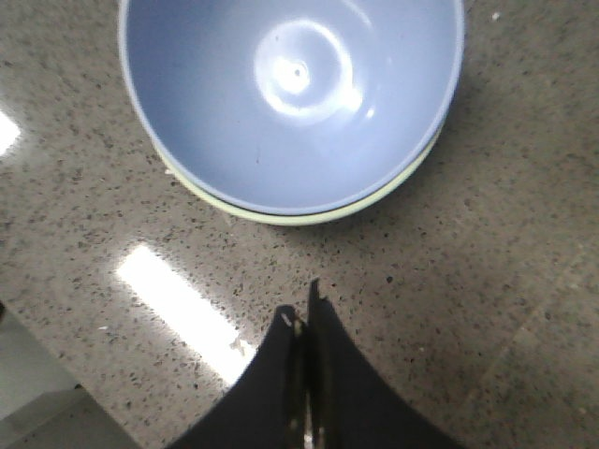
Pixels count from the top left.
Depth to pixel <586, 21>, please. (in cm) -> Approximately 25.8 cm
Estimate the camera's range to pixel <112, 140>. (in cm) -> Approximately 26.5 cm
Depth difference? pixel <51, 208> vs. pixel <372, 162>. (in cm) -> Approximately 5.5 cm
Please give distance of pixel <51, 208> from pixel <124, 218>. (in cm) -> Approximately 4.3 cm
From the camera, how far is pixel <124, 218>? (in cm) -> Approximately 25.2 cm
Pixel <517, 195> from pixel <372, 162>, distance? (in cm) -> Approximately 8.7 cm
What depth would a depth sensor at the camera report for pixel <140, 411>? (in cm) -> Approximately 22.7 cm
